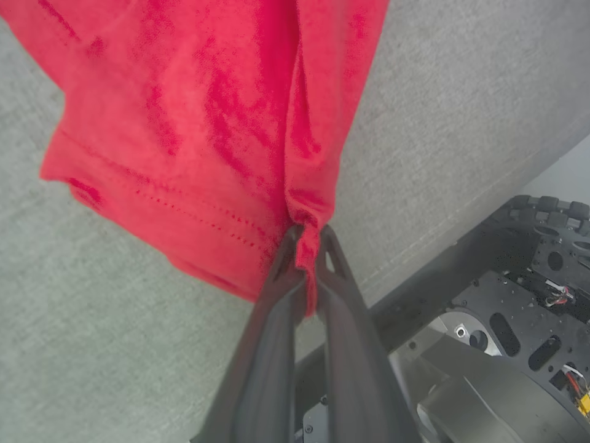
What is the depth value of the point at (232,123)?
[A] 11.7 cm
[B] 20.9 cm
[A] 11.7 cm
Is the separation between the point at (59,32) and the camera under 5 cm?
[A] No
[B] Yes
[A] No
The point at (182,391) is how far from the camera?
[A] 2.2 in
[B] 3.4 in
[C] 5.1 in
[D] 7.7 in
[C] 5.1 in
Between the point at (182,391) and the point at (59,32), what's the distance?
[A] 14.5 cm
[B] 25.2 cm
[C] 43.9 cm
[A] 14.5 cm
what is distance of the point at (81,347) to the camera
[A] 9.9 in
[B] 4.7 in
[B] 4.7 in
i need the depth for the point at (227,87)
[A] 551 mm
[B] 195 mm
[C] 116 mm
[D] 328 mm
[C] 116 mm
